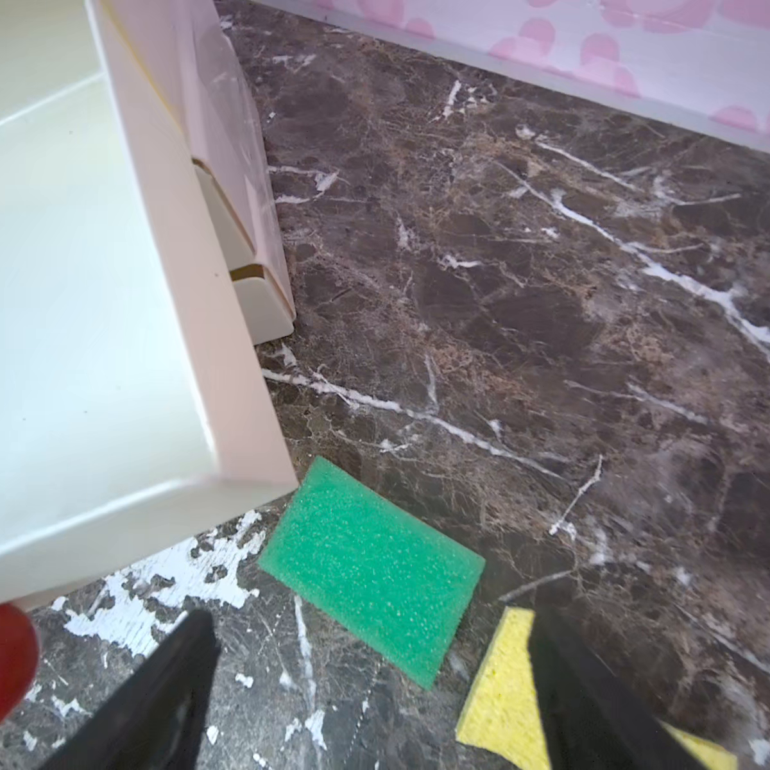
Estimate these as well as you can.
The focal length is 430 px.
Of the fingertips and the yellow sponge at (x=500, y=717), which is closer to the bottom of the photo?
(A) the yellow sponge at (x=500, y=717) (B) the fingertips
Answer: (A) the yellow sponge at (x=500, y=717)
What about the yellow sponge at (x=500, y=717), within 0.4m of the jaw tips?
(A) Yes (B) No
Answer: (A) Yes
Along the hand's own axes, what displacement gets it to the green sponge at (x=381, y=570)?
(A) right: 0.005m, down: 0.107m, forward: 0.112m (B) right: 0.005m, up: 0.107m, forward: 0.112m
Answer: (A) right: 0.005m, down: 0.107m, forward: 0.112m
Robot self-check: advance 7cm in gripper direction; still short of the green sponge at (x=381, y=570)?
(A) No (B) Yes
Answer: (B) Yes
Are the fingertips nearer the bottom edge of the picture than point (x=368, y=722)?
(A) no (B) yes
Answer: (A) no
